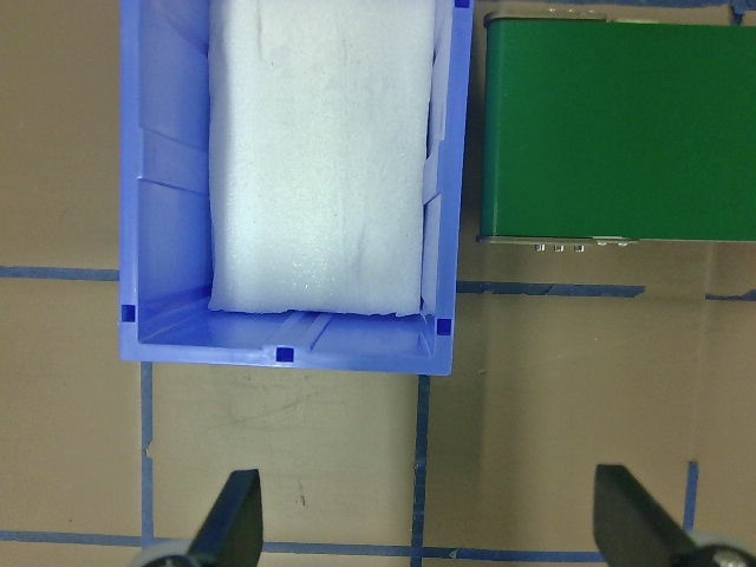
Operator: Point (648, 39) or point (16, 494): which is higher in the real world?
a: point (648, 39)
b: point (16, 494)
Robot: a
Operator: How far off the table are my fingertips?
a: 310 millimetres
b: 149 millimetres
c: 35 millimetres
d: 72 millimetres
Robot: a
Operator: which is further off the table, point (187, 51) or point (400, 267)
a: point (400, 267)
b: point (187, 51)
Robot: b
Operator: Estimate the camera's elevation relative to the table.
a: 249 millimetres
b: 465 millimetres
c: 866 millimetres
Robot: b
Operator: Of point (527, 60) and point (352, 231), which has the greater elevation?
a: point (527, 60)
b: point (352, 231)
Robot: a
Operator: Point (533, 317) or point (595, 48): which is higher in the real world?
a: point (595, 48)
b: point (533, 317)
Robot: a
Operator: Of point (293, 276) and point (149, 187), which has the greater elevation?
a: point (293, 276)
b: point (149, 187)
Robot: b
